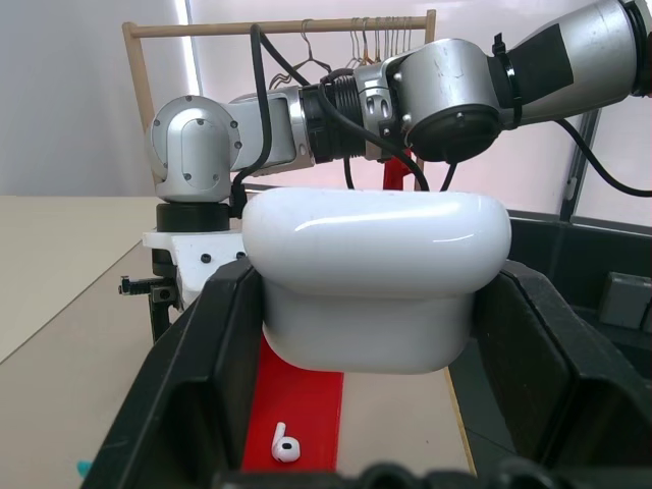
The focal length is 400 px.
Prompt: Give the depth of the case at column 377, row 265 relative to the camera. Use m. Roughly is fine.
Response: 0.08 meters

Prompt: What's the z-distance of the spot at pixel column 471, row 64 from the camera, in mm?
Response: 265 millimeters

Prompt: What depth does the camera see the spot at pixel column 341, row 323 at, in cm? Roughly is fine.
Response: 9 centimeters

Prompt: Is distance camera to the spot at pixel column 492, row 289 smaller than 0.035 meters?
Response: no

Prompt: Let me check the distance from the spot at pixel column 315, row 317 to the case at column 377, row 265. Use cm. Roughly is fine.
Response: 2 centimeters

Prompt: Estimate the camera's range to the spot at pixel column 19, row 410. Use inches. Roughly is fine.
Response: 11 inches

